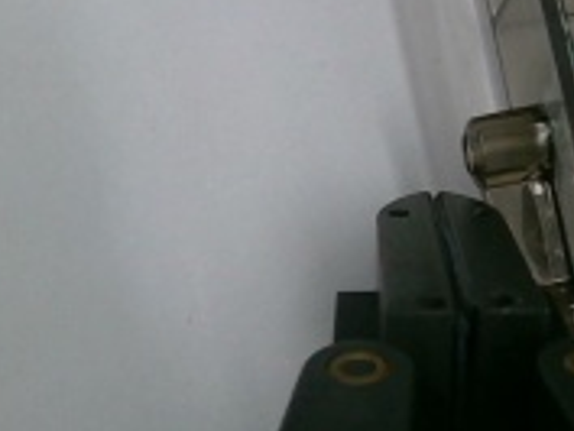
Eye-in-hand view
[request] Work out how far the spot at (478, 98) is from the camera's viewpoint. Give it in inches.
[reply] Approximately 4.5 in
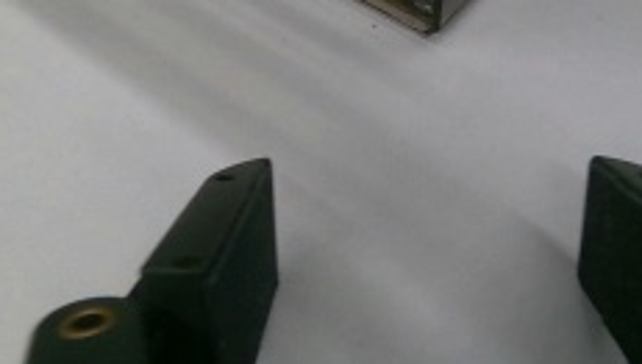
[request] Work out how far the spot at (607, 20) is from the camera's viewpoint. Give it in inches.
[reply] Approximately 5.3 in
